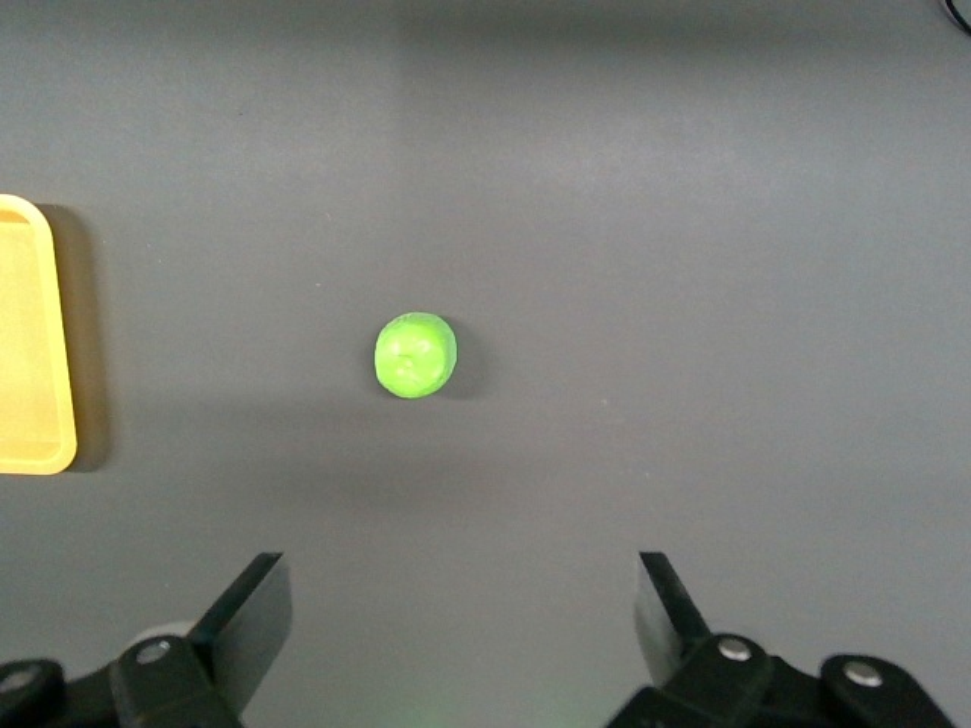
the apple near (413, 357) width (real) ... 0.073 metres
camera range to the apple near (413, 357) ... 0.491 metres
